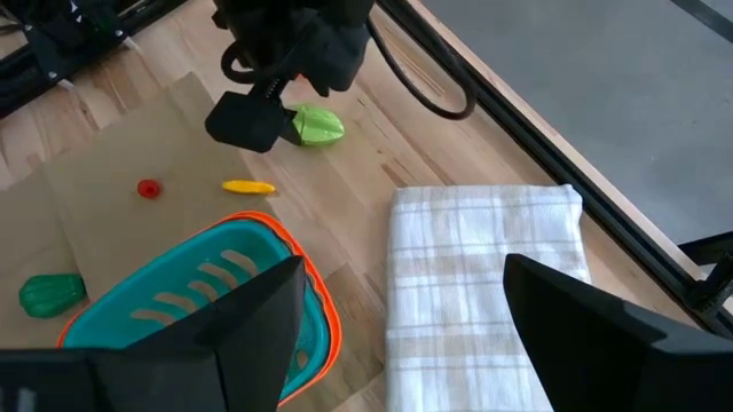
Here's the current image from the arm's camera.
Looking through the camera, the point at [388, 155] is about 44.9 centimeters away.
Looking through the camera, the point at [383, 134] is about 45.9 centimeters away.
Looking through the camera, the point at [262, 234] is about 33.9 centimeters away.
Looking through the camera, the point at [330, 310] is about 31.8 centimeters away.
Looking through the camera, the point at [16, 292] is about 44.6 centimeters away.
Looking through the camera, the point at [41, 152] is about 50.8 centimeters away.
